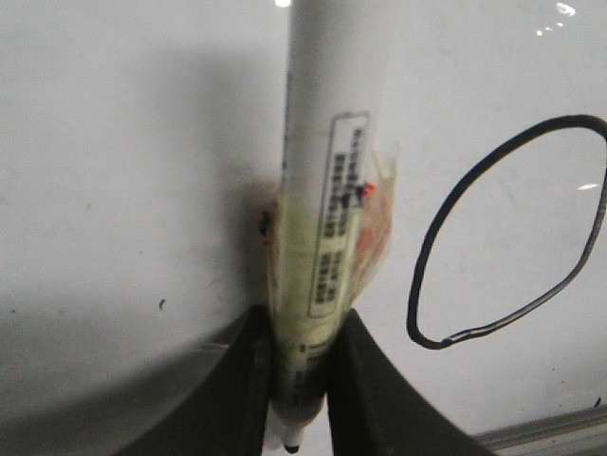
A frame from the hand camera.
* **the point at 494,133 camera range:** 124 mm.
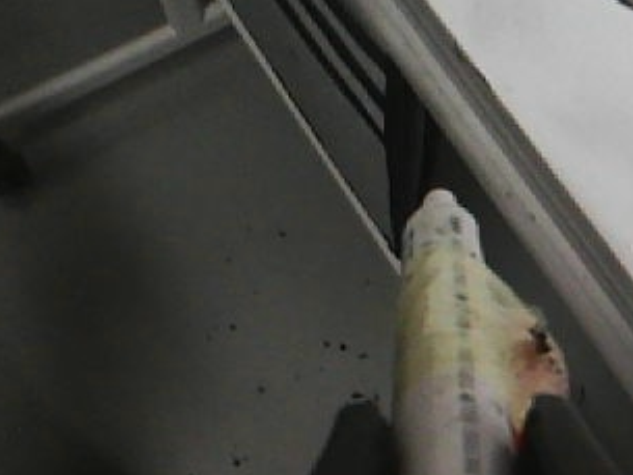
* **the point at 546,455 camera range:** 97 mm.
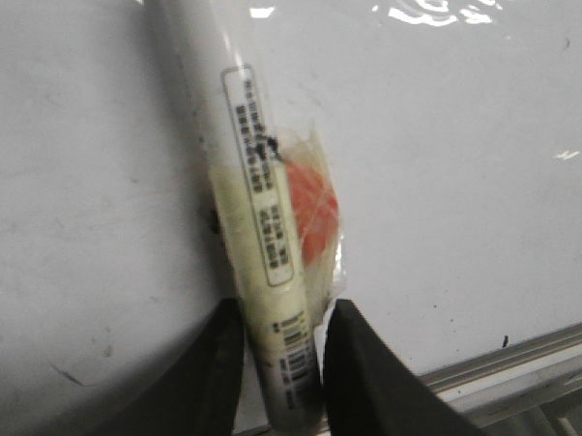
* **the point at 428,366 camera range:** 166 mm.
